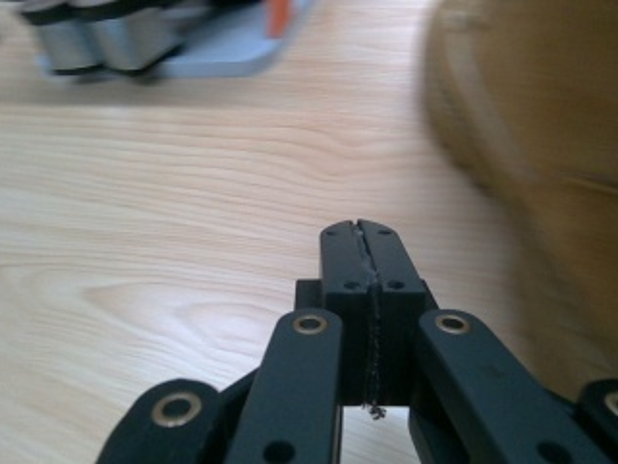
[request] Distance of the surface at (6, 31) from the lens? No need to be exact.
[reply] 19 inches
[request] Depth to the surface at (95, 153), please. No need to be exact.
[reply] 11 inches
[request] Guess how far the surface at (168, 76) is from the lens. No need to be exact.
[reply] 13 inches
[request] Compute the depth of the surface at (452, 246) in camera coordinates. No need to be exact.
[reply] 7 inches
[request] I want to know how far the surface at (28, 103) is from the camera. No need to be exact.
[reply] 14 inches
